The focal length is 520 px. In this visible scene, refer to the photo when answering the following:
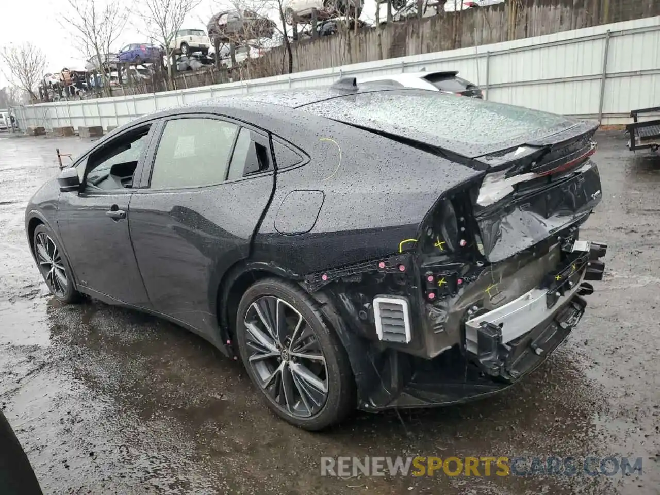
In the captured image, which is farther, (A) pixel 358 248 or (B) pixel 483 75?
(B) pixel 483 75

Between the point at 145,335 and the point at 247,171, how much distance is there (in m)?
1.91

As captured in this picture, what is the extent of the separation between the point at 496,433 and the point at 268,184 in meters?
1.67

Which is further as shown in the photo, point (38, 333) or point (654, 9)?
point (654, 9)

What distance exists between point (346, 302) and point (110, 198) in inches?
84.0

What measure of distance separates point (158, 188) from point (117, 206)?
41 cm

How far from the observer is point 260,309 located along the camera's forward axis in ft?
8.97

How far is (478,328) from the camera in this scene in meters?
2.16

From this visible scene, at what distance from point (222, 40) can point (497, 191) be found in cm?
2765

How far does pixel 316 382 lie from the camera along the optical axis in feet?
8.47

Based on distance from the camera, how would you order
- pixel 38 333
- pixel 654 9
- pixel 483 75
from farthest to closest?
1. pixel 483 75
2. pixel 654 9
3. pixel 38 333

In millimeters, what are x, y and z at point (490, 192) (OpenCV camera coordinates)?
(662, -227, 2158)

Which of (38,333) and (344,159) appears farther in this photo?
(38,333)

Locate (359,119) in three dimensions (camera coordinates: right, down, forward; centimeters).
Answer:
(15, -65, 264)

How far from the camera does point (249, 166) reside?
2779mm

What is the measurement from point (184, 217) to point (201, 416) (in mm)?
1128

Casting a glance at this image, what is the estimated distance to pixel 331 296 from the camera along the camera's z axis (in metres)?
2.38

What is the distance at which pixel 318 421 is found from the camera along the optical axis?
2.61m

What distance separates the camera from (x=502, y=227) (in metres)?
2.26

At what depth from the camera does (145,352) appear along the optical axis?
3736mm

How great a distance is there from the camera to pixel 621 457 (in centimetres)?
234

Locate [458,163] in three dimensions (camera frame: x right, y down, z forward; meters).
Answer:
(0.53, -0.35, 2.17)

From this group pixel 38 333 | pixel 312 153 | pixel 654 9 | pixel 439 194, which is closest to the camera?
pixel 439 194
